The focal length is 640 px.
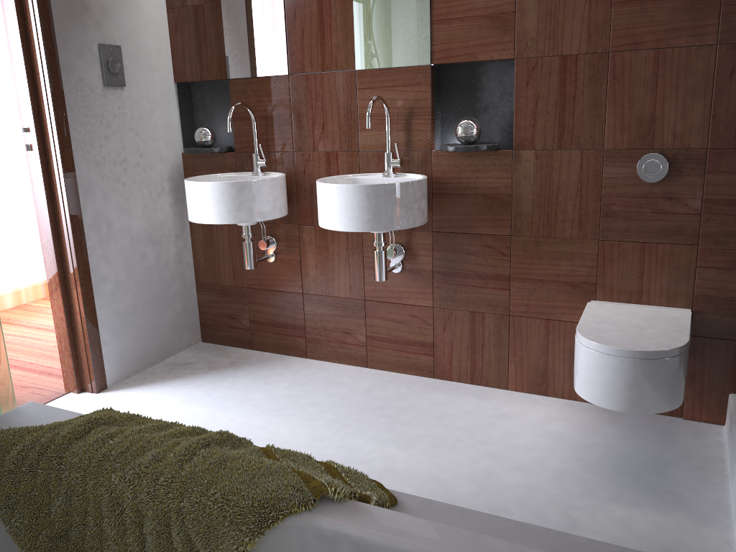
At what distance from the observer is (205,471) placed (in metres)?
1.11

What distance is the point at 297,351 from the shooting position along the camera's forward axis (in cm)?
300

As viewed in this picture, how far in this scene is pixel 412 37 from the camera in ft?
7.86

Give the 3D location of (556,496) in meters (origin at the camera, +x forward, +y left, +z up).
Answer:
(1.86, -0.55, -0.64)

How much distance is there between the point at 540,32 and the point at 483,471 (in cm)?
149

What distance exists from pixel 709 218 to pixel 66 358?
2508 millimetres

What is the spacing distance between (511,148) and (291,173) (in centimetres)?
95

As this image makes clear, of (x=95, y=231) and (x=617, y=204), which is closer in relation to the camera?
(x=617, y=204)

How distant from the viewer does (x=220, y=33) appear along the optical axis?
2770 millimetres

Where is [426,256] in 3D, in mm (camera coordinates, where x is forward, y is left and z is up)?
(2590, -238, 77)

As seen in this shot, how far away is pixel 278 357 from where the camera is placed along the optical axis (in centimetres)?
301

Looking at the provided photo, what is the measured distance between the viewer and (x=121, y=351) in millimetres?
2789

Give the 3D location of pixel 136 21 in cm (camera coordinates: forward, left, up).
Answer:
(272, 99, 109)

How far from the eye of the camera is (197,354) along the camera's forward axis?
309 cm

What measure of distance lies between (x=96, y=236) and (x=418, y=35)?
4.98 feet

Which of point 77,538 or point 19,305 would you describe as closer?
point 77,538

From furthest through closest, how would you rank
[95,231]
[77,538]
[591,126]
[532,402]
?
[95,231], [532,402], [591,126], [77,538]

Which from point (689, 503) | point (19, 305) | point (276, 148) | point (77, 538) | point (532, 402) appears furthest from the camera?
point (19, 305)

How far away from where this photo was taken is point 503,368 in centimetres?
256

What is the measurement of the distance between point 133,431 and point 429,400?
1.45 metres

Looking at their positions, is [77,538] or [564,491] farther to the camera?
[564,491]

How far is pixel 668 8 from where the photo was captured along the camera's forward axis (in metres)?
2.01

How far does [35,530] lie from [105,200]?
5.71ft
